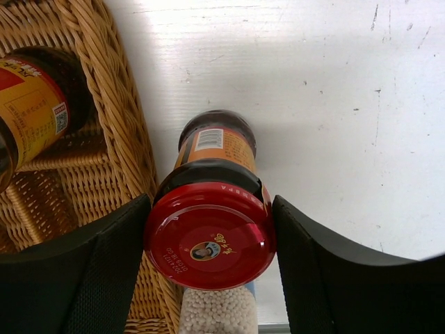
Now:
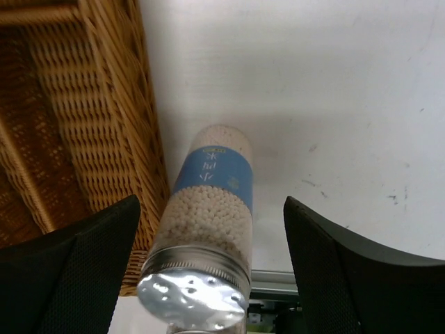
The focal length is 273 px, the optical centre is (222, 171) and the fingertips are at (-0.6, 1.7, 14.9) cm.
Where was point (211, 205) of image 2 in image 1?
[223, 299]
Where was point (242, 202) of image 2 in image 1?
[246, 289]
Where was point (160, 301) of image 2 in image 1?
out of view
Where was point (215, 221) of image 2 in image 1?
[228, 315]
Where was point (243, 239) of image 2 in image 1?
[251, 326]
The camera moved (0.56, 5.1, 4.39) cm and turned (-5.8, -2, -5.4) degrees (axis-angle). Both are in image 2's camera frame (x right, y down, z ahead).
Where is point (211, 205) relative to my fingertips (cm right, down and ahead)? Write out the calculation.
In image 1: (223, 299)
Lens distortion: small
Corrected for the turn = (223, 299) rotated by (5.8, 2, 5.4) degrees = (222, 267)
Disparity in y = 267 − 205 = 62 px
Pixels from centre = 267 − 171 = 96 px
Depth = (focal length × move down − pixels from centre × move ahead) ÷ disparity = (273 × 5.1 − 96 × 4.39) ÷ 62 = (1392.3 − 421.44) ÷ 62 = 970.86 ÷ 62 = 15.7 cm
Right of the camera = (x − centre x) × depth ÷ focal length = (211 − 222) × 15.7 ÷ 273 = -0.6 cm
Down from the camera = (y − centre y) × depth ÷ focal length = (205 − 171) × 15.7 ÷ 273 = 2.0 cm
From the fingertips = (right, down, depth) − fingertips = (-0.6, 2.0, 15.7) − (-0.6, 1.7, 14.9) = (0.0, 0.3, 0.8) cm
If I closed now, would that point be between the fingertips? yes
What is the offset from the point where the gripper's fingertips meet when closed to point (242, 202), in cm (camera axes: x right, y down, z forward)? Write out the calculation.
In image 1: (246, 289)
Lens distortion: small
Corrected for the turn = (246, 289) rotated by (5.8, 2, 5.4) degrees = (245, 260)
Disparity in y = 260 − 202 = 58 px
Pixels from centre = 260 − 171 = 89 px
Depth = (focal length × move down − pixels from centre × move ahead) ÷ disparity = (273 × 5.1 − 89 × 4.39) ÷ 58 = (1392.3 − 390.71) ÷ 58 = 1001.59 ÷ 58 = 17.3 cm
Right of the camera = (x − centre x) × depth ÷ focal length = (242 − 222) × 17.3 ÷ 273 = 1.3 cm
Down from the camera = (y − centre y) × depth ÷ focal length = (202 − 171) × 17.3 ÷ 273 = 2.0 cm
From the fingertips = (right, down, depth) − fingertips = (1.3, 2.0, 17.3) − (-0.6, 1.7, 14.9) = (1.9, 0.3, 2.4) cm
If I closed now, would that point be between the fingertips? no
